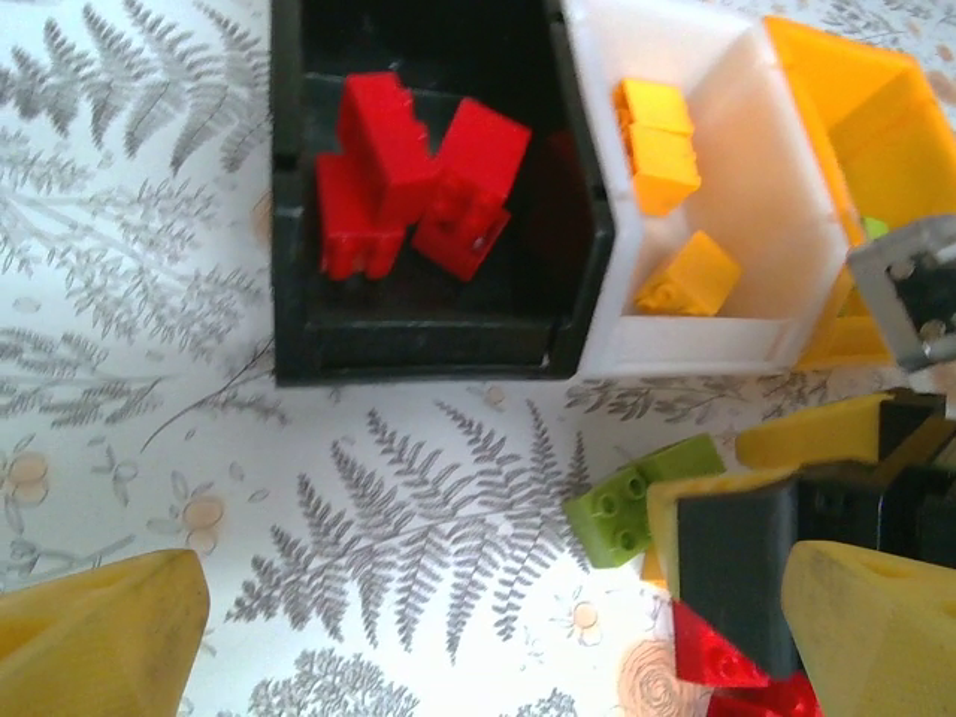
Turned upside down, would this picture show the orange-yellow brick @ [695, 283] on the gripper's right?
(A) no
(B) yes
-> A
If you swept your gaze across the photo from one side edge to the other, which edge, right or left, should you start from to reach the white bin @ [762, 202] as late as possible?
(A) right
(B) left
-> B
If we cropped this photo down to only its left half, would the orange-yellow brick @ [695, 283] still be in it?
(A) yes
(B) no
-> B
